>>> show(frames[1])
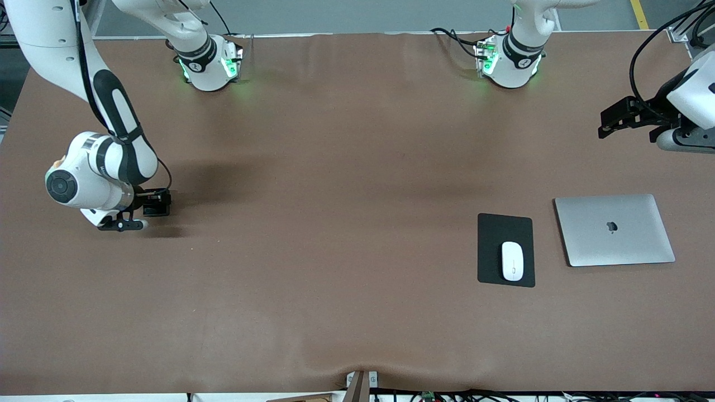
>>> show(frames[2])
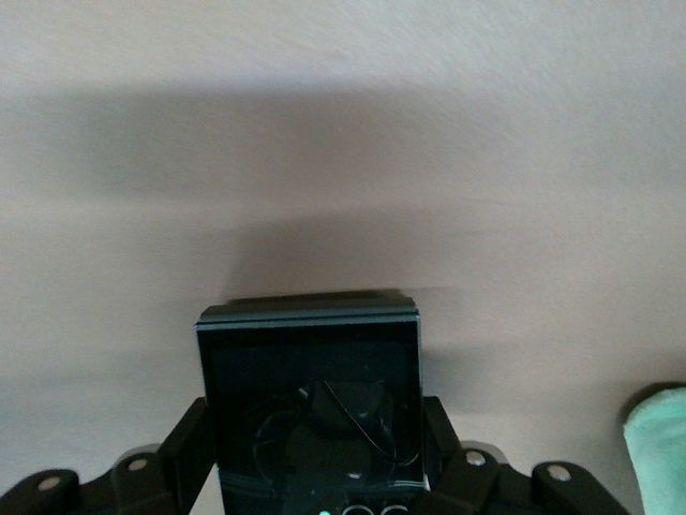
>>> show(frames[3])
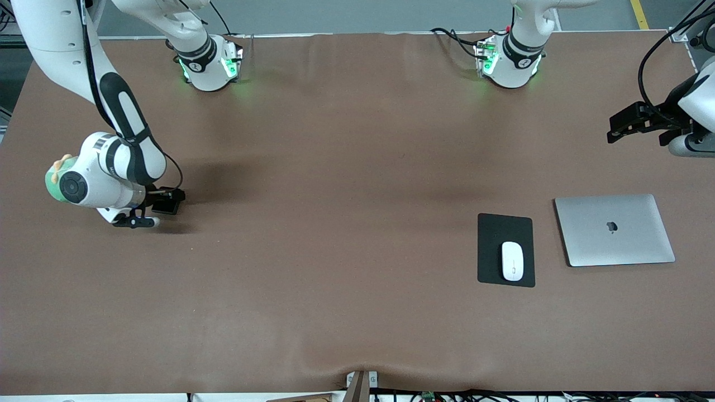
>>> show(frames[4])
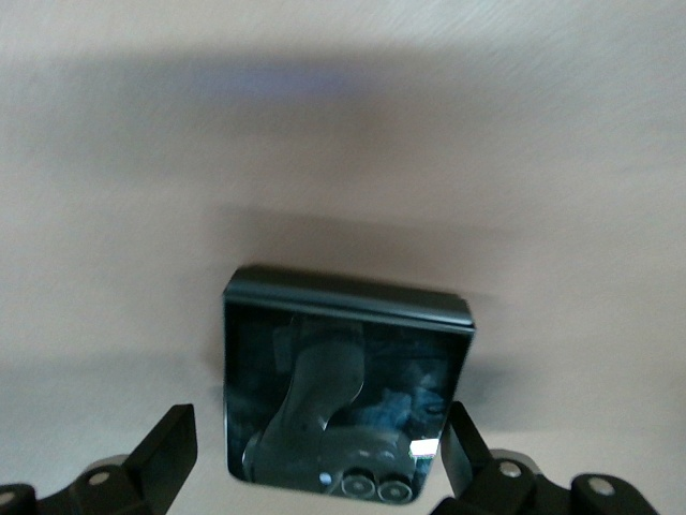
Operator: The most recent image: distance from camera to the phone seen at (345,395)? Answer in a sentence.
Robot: The range from the camera to the phone seen at (345,395) is 12.2 cm.
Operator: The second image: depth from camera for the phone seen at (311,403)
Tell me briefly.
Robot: The depth of the phone seen at (311,403) is 13.2 cm.
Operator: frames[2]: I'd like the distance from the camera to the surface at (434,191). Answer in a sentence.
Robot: The surface at (434,191) appears at a camera distance of 13.2 cm.
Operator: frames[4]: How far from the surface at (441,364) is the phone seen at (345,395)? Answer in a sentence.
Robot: As the crow flies, the phone seen at (345,395) to the surface at (441,364) is 2.9 cm.
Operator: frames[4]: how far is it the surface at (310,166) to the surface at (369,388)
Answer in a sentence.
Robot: Between the surface at (310,166) and the surface at (369,388), the distance is 6.6 cm.
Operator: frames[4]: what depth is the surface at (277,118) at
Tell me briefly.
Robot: The depth at the surface at (277,118) is 10.9 cm.
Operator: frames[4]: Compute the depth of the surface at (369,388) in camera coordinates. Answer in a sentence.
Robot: By my estimate, the surface at (369,388) is 12.1 cm from the camera.
